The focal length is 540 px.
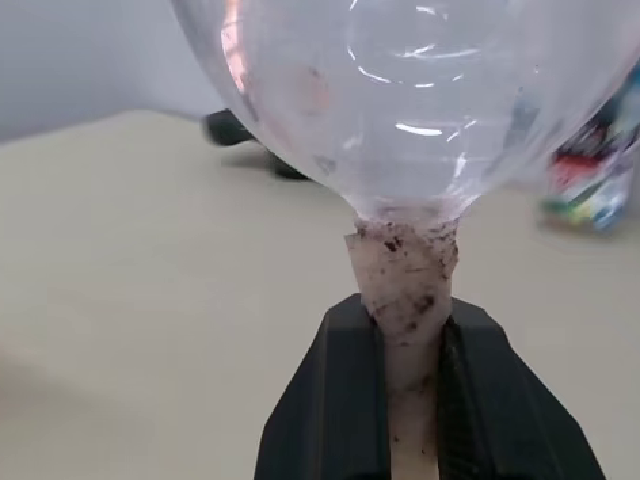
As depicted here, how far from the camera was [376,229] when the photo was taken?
0.079m

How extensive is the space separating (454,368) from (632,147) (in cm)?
44.8

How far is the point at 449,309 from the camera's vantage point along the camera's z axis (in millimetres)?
82

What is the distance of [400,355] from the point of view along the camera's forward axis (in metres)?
0.081

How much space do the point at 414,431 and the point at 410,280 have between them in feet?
0.081

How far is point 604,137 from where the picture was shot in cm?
44.7

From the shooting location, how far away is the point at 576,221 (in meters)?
0.468

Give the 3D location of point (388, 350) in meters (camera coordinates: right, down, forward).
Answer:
(0.011, 0.017, 0.080)

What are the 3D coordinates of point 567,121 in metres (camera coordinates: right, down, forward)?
(0.041, -0.019, 0.086)

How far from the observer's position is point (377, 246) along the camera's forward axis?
7.9 centimetres

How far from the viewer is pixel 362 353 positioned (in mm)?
75

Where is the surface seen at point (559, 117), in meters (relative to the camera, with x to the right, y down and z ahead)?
(0.039, -0.020, 0.085)

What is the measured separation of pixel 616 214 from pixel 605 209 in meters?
0.010

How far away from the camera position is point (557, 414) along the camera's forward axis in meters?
0.065

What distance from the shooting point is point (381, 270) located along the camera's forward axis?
79mm

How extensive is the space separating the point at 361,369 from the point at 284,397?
0.011 m

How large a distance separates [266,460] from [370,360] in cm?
2.0
